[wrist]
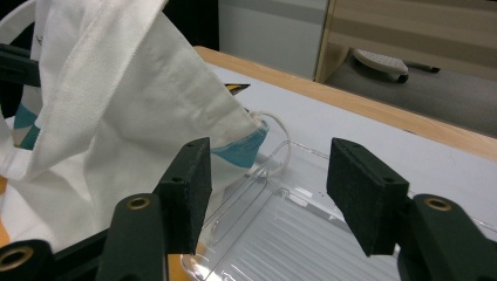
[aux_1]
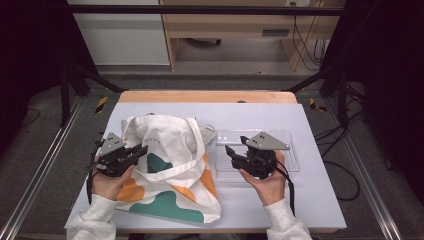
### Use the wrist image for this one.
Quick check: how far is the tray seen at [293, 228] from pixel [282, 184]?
6.0 cm

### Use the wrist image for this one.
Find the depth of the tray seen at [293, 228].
27.0 cm

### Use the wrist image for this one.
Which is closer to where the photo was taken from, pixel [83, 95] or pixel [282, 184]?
pixel [83, 95]

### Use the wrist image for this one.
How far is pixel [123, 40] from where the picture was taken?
14.6 cm

